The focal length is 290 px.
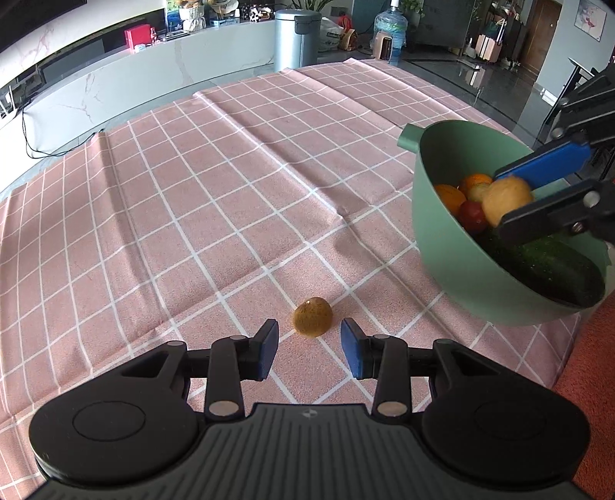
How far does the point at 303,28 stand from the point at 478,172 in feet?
4.465

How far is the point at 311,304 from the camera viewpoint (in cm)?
17.2

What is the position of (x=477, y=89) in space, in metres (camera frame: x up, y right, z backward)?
(1.361, 1.368, -1.739)

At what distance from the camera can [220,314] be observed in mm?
183

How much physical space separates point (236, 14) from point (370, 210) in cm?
172.1

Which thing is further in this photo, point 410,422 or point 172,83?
point 172,83

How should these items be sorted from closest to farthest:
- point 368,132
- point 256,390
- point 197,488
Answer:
1. point 197,488
2. point 256,390
3. point 368,132

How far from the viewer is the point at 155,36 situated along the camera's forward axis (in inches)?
39.34

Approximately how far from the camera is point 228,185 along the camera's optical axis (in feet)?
0.835

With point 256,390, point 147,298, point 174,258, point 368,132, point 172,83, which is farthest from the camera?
point 172,83

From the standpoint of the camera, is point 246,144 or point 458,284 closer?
point 458,284

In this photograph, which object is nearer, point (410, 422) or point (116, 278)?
point (410, 422)

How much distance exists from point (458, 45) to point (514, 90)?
87.1 centimetres

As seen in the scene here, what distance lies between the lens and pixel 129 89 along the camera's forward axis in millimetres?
1046

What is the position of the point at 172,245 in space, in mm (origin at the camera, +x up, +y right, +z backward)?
(9, -110, -212)

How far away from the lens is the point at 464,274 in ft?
0.499

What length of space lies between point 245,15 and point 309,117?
158.1cm

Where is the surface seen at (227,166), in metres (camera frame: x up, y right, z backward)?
(0.091, -0.081, -0.271)

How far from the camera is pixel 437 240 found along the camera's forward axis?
0.532 ft

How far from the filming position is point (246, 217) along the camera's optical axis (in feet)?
0.766

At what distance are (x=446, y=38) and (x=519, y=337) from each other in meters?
3.376

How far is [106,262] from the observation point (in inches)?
7.76

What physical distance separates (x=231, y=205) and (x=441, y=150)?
0.623 feet
